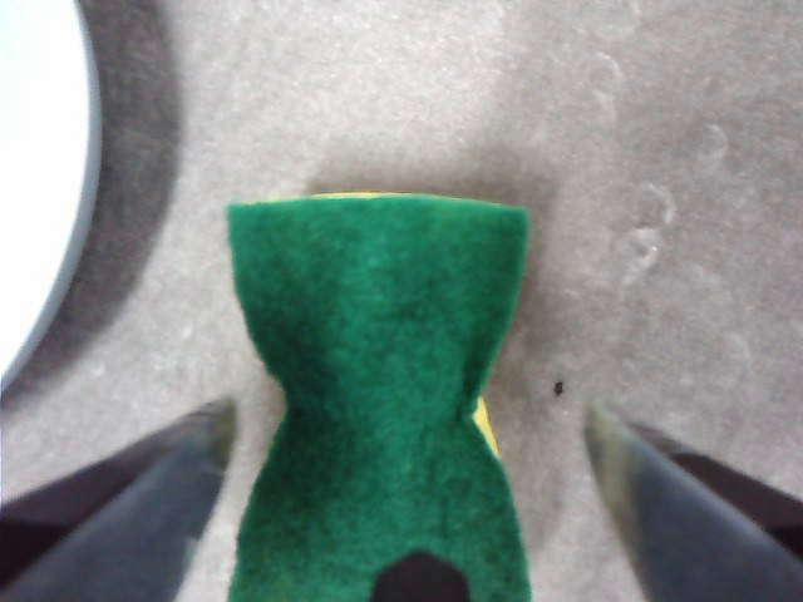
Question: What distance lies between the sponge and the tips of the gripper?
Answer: Approximately 3.1 cm.

